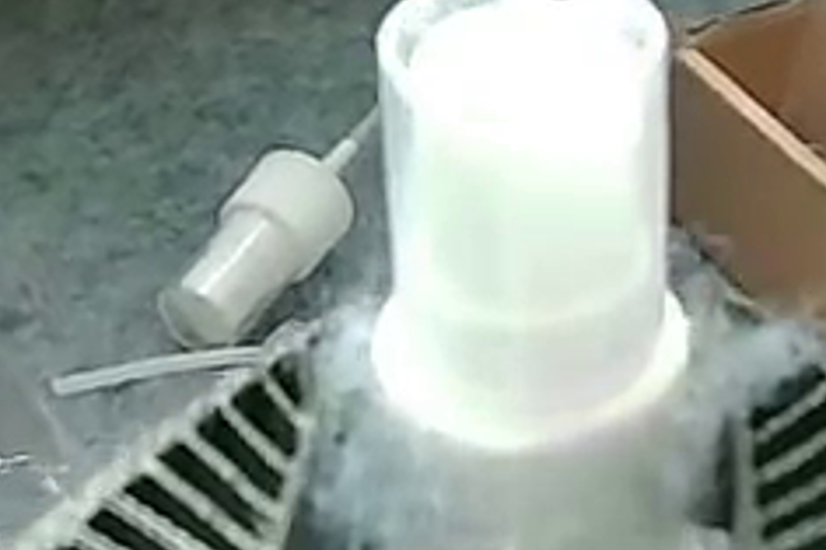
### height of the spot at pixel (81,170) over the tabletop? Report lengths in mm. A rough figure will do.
Its height is 0 millimetres.

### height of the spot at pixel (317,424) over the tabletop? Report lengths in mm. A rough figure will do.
Its height is 148 millimetres.

